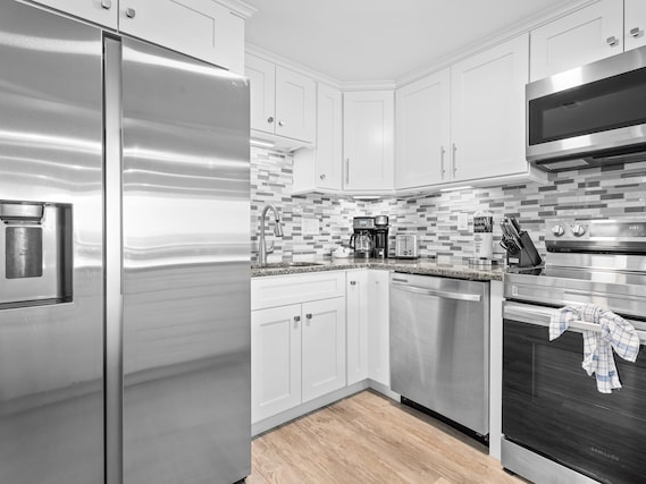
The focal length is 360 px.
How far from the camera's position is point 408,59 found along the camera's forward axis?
97.3 inches

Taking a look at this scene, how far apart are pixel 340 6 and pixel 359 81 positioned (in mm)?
928

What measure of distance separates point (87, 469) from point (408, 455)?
1.40m

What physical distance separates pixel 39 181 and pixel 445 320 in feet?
6.20

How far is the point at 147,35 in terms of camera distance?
4.89 ft

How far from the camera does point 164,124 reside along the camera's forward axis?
1.42 meters

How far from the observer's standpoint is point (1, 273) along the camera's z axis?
116 centimetres

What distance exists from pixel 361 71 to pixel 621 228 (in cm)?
192

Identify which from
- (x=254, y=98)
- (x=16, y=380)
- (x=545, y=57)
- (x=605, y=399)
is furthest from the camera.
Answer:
(x=254, y=98)

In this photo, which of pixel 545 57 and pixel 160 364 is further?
pixel 545 57

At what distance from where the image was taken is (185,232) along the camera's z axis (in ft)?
4.82

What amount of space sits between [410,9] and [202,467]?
2.42m

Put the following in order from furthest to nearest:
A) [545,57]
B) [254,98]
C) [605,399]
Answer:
[254,98] → [545,57] → [605,399]

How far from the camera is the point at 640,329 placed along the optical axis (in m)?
1.30

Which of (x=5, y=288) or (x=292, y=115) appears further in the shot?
(x=292, y=115)

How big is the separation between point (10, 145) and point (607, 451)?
2353 millimetres

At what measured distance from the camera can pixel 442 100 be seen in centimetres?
247

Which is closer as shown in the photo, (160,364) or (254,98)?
(160,364)

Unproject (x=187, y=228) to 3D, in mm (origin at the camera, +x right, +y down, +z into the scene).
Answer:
(-536, -55, 1473)

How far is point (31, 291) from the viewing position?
1214 millimetres

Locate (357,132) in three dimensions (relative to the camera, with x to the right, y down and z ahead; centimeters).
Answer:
(27, -86, 284)

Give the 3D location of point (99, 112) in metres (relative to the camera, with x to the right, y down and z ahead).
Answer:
(-0.77, -0.45, 1.29)

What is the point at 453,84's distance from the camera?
7.87 ft
